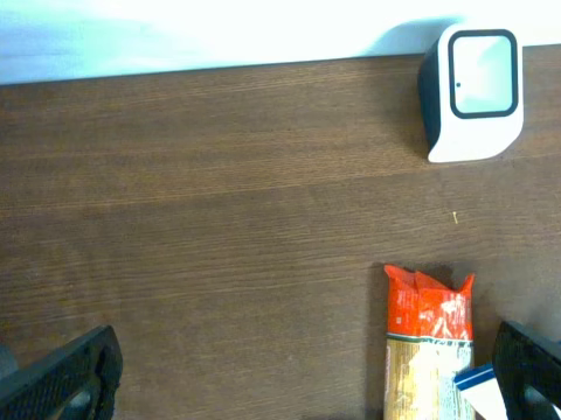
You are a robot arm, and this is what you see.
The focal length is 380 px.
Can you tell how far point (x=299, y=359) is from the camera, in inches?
14.7 in
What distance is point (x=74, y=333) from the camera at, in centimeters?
37.6 cm
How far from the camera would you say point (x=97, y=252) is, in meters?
0.394 m
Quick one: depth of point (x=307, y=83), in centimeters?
44.3 cm
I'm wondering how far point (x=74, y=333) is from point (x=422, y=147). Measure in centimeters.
41.1 cm
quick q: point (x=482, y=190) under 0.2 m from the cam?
no
